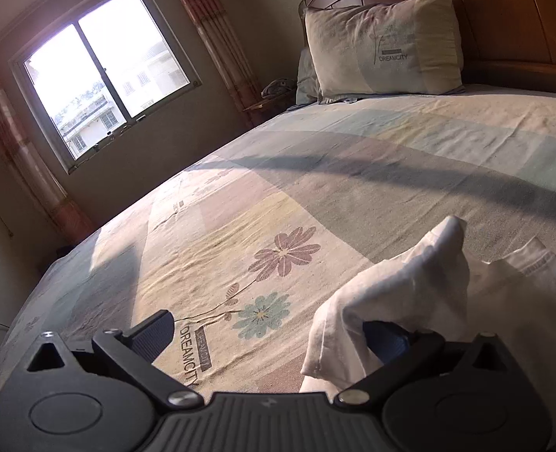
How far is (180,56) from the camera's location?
2.121 metres

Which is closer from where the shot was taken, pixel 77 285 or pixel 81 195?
pixel 77 285

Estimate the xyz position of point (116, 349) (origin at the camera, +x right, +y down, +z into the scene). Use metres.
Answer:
(-0.052, 0.039, 0.077)

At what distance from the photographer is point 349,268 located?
12.42 inches

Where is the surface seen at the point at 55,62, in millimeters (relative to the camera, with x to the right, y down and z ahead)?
(-2004, -1558, 1742)

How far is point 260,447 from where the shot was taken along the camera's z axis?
0.042 m

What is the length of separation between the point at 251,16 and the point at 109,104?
146.1 centimetres

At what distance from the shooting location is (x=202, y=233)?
58.5cm

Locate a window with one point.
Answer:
[105,83]

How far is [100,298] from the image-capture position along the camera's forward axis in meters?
0.557

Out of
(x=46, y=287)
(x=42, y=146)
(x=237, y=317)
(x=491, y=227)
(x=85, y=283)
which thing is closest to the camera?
(x=491, y=227)

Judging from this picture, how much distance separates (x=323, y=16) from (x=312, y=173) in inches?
30.67

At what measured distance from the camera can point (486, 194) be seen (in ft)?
0.988

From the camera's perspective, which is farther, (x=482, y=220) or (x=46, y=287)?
(x=46, y=287)

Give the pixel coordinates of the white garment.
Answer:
(427, 293)

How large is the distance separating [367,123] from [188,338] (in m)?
0.657

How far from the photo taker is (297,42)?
6.038ft

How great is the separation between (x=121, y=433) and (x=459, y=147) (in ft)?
1.801

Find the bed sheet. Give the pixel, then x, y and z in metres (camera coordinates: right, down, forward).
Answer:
(272, 200), at (-0.011, -0.050, 0.561)

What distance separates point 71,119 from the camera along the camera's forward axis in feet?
6.566
